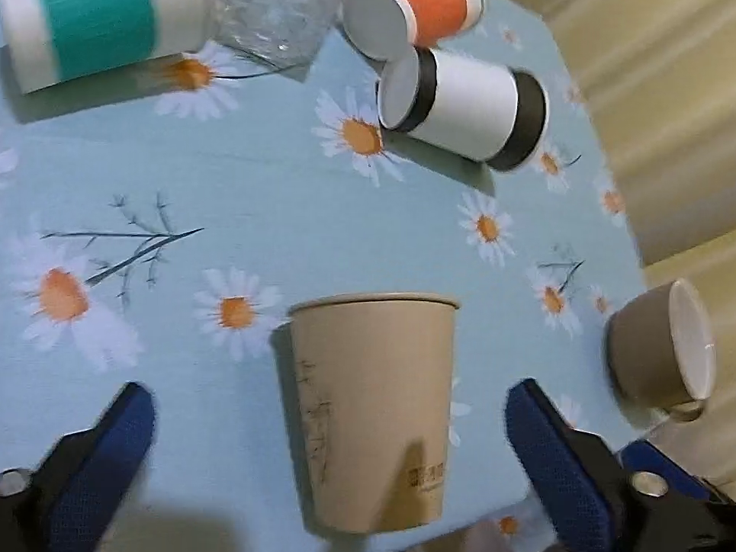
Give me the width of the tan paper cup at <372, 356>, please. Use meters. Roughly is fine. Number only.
0.05
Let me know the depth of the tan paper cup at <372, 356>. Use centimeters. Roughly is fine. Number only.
16
